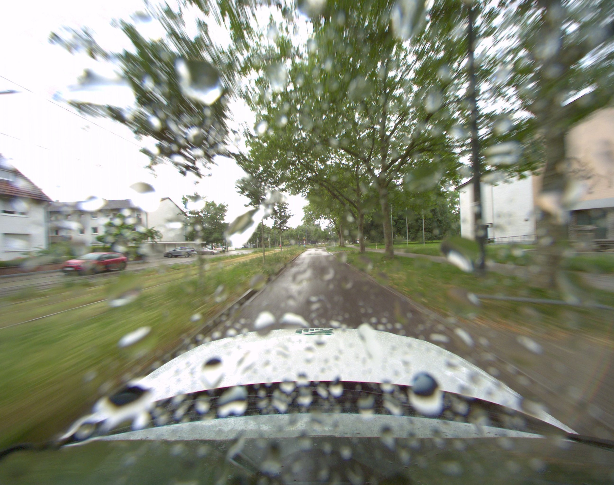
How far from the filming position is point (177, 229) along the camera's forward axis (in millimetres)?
50044

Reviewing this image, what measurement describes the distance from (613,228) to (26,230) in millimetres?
54321

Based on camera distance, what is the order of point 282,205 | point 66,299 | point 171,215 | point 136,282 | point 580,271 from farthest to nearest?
point 171,215
point 282,205
point 136,282
point 580,271
point 66,299

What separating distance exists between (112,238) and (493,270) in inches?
1263

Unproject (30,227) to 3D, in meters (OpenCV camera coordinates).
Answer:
(-24.25, -1.16, 19.85)

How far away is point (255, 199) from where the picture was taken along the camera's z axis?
12435 mm

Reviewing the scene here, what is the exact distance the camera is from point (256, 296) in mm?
6701

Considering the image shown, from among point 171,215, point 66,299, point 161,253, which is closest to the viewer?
point 66,299

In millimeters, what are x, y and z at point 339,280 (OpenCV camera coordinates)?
(1106, 1542, 9068)

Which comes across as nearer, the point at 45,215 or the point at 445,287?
the point at 445,287

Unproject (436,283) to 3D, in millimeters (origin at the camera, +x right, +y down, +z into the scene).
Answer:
(3965, 1314, 7296)

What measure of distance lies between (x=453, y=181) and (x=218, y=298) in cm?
1682

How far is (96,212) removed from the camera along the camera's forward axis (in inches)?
1650

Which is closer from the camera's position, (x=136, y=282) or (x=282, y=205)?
(x=136, y=282)

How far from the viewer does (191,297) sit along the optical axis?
17.4 ft

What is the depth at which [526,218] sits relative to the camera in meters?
27.1

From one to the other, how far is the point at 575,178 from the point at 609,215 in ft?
14.9

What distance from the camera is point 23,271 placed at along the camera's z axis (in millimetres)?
15379

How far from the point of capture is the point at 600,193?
2302cm

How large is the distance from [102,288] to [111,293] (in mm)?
1660

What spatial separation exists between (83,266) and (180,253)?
1996cm

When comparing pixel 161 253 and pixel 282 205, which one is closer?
pixel 282 205

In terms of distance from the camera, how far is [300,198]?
26048 mm
